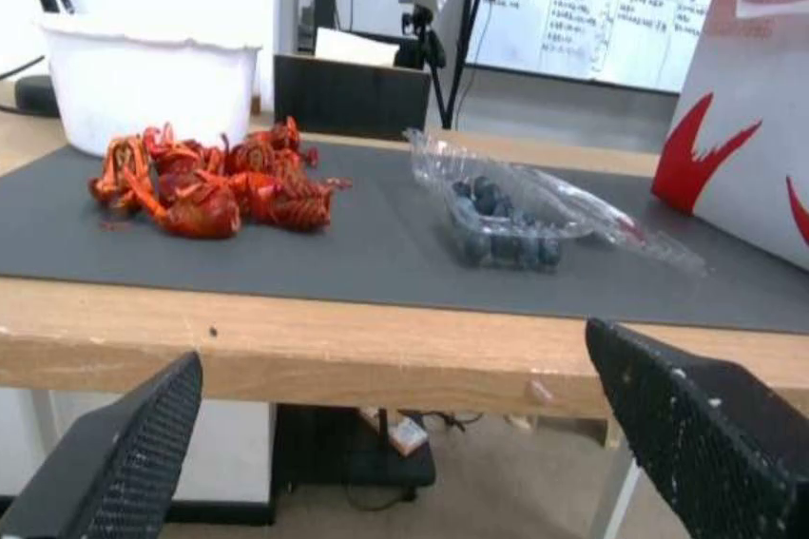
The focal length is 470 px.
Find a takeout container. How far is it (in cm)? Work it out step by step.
Location: (125, 76)
Opposite edges: (54, 84), (252, 86)
Size in the image = sqrt((252 - 54)**2 + (86 - 84)**2) = 198 px
True size ~ 18.7 cm
Distance = focal length * true size / size in the image = 470 * 18.7 / 198 = 44.4 cm
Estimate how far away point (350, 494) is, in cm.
124.1
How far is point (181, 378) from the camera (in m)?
0.107
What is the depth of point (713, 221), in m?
0.484
